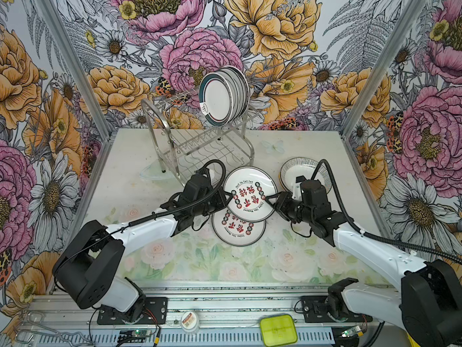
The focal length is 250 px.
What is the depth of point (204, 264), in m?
0.843
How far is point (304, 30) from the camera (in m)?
0.909
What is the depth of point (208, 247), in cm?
87.9
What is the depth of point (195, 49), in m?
0.955
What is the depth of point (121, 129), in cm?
125.6
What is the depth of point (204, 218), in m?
0.761
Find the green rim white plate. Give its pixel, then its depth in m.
(219, 100), 0.809 m
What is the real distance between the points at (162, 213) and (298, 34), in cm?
78.6
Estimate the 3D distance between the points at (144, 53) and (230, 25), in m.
0.340
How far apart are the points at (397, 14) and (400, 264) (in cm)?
84.4
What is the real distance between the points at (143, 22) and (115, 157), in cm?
57.9
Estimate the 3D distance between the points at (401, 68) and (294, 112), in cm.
42.7
